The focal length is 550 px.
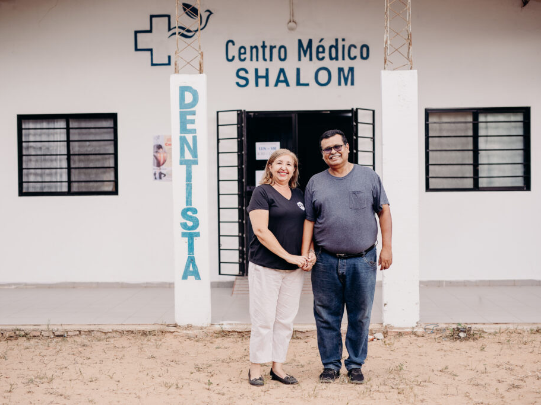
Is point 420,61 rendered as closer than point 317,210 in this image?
No

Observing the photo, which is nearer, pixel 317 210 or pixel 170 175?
pixel 317 210

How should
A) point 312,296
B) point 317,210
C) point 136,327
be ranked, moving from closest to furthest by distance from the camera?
point 317,210, point 136,327, point 312,296

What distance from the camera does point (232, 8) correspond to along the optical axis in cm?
799

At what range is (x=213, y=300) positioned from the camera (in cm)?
711

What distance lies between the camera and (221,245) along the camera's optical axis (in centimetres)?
811

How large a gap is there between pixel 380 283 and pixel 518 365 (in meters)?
3.28

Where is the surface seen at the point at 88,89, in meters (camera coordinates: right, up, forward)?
(-2.69, 1.67, 8.07)

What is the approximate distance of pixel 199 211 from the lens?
583 centimetres

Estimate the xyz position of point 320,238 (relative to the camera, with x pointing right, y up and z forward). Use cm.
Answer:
(39, -28, 431)

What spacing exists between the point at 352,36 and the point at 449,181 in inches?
101

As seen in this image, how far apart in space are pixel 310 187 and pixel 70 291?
490 cm

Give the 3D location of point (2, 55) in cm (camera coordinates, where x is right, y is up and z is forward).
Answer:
(-397, 218, 808)

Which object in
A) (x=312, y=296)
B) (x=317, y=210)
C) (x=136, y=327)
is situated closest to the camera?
(x=317, y=210)

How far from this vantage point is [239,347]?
5.50 meters

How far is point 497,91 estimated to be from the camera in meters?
7.98

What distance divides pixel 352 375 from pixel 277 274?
1.04 meters

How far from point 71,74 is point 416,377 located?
637cm

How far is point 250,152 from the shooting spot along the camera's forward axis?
26.4ft

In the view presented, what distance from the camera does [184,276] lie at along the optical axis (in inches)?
231

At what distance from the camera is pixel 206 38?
802 cm

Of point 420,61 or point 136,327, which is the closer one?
point 136,327

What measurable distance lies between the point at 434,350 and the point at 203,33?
17.8 ft
